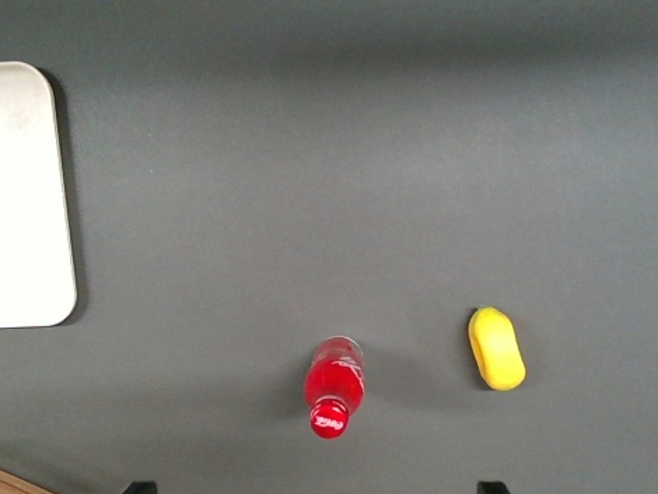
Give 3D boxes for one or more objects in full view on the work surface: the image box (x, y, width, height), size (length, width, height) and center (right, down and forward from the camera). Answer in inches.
1. red bottle: [304, 336, 60, 103], [1.9, 1.8, 7.3], [0.2, 4.6, 18.8] in
2. yellow object: [469, 306, 57, 84], [3.1, 1.7, 2.1], [6.6, 4.0, 21.2] in

